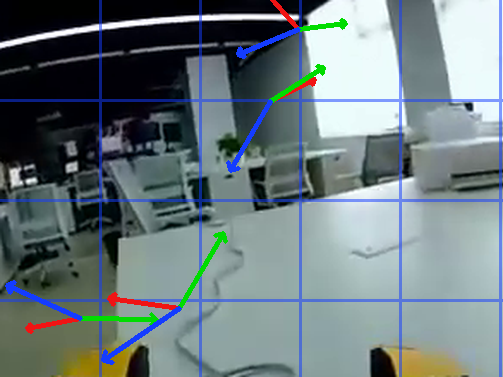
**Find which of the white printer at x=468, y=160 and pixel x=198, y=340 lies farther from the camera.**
the white printer at x=468, y=160

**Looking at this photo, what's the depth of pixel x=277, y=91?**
586 cm

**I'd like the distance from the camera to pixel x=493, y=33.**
226 cm

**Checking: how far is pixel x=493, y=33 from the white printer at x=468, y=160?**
207 cm

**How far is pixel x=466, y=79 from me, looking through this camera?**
266 cm

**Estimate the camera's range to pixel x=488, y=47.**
235 cm

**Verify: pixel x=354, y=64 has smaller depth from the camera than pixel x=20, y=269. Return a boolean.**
false

